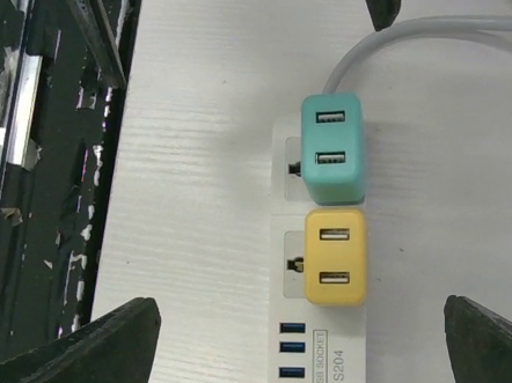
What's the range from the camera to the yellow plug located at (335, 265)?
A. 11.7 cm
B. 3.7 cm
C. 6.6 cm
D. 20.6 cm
D.
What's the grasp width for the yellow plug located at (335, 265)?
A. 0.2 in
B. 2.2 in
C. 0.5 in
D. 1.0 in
D.
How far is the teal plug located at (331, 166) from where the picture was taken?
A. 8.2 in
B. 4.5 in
A.
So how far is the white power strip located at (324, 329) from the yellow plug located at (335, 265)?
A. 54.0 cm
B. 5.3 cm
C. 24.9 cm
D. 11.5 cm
B.
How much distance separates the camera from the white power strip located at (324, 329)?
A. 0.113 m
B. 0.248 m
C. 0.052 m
B.
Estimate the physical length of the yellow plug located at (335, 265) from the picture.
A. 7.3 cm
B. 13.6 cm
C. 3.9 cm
C.
